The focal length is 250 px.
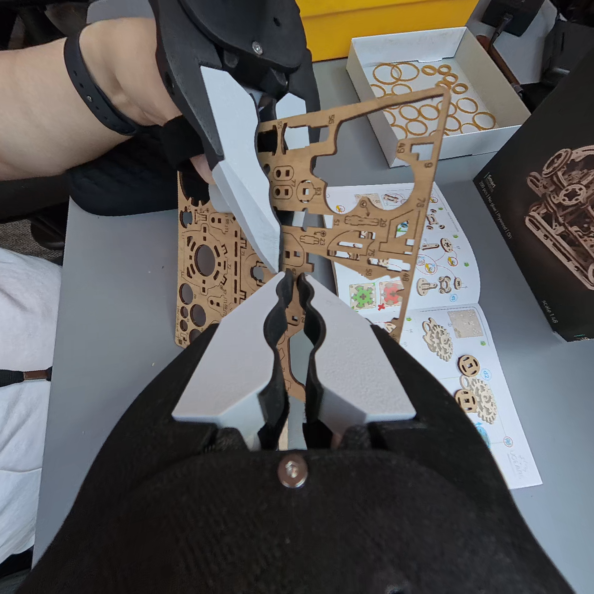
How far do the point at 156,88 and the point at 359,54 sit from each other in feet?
1.081

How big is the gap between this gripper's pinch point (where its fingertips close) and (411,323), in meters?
0.144

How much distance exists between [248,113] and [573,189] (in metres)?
0.263

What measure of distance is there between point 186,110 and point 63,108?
189mm

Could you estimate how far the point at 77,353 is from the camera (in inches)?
8.62

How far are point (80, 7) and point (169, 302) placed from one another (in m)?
1.089

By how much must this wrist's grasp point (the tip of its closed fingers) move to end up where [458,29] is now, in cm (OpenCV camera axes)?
(22.2, -35.1, 18.7)

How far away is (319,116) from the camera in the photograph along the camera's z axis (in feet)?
0.373

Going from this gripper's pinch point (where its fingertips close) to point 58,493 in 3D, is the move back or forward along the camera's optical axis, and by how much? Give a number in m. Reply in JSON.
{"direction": "forward", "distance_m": 0.033}

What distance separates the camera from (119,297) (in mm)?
237

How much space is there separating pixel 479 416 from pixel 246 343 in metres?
0.234

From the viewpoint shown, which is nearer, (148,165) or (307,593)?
(307,593)

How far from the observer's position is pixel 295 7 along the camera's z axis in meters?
0.141

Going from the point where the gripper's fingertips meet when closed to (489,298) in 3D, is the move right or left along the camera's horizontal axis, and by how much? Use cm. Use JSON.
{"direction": "right", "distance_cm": 19.6}

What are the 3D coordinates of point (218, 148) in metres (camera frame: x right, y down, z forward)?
(-0.038, -0.071, 0.119)

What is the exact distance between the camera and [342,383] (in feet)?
0.238

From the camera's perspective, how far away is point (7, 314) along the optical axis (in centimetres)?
23.0

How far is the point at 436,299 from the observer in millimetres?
243

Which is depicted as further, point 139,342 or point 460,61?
point 460,61

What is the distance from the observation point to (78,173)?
0.849 ft

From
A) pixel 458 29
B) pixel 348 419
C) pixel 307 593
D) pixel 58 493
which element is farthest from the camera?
pixel 458 29

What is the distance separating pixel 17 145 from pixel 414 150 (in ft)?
1.127

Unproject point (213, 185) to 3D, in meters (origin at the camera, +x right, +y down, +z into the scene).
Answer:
(-0.055, -0.073, 0.164)

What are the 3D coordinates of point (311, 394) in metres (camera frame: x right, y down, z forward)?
(0.004, 0.030, 0.076)

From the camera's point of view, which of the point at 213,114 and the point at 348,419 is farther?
the point at 213,114

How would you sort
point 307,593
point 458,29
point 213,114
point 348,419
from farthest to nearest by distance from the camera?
point 458,29
point 213,114
point 348,419
point 307,593

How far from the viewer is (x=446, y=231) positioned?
0.851 feet
